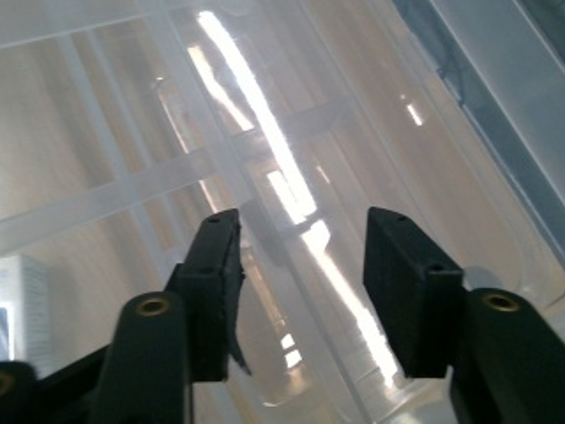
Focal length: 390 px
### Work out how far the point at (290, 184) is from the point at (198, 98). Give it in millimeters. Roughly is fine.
95 millimeters.

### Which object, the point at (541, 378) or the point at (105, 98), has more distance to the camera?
The point at (105, 98).

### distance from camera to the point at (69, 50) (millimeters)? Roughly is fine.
272 millimeters.

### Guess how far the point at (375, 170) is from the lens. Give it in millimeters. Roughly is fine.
303 millimeters.

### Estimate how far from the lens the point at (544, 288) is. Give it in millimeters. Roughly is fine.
308 millimeters.

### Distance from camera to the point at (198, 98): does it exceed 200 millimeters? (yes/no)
Yes.

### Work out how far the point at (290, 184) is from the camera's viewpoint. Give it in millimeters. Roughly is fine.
282 millimeters.

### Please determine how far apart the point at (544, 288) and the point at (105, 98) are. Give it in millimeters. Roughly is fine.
365 millimeters.

